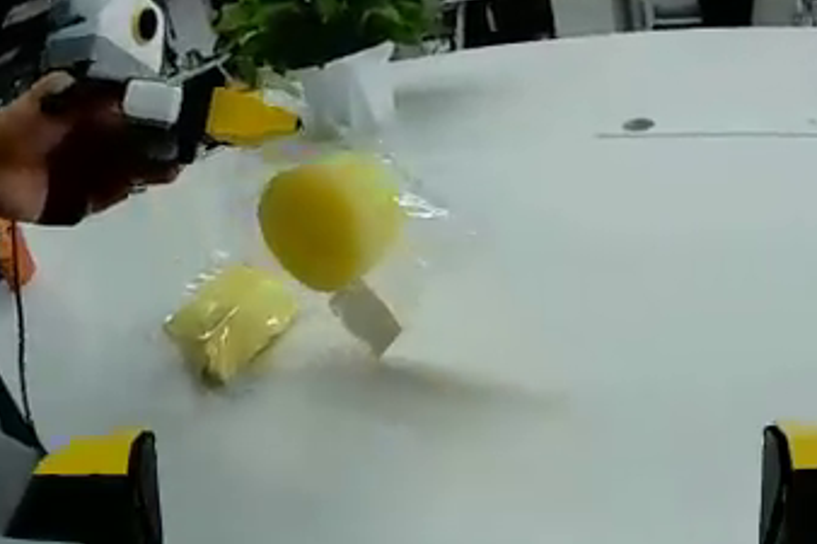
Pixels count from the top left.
1. What distance is the flatter yellow block at 233,317 from the camera at?
[a] 35.3 centimeters [b] 67.4 centimeters
a
2. Compare the depth of the potted plant and the white table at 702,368. Which is farther?
[a] the potted plant [b] the white table
a
3. how wide the bagged round yellow block at 329,223 is?
[a] 5.0 centimeters [b] 11.3 centimeters [c] 7.5 centimeters
c
